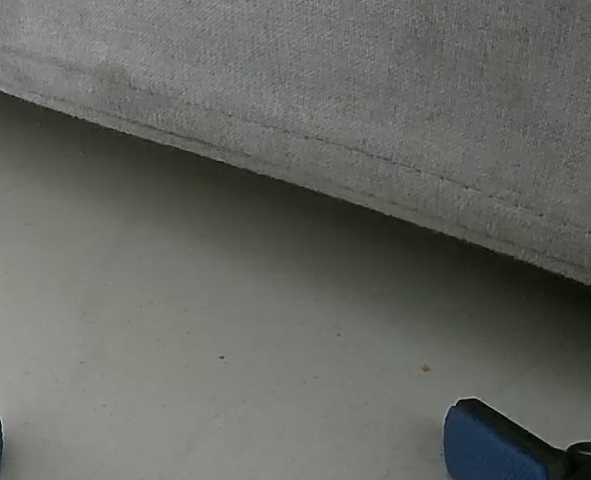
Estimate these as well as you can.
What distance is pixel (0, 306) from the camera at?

About 0.181m

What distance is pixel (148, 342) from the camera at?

About 0.176m

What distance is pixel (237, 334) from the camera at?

About 0.181m

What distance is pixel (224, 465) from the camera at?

About 0.149m

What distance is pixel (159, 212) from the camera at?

About 0.218m

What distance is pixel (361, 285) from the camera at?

About 0.199m

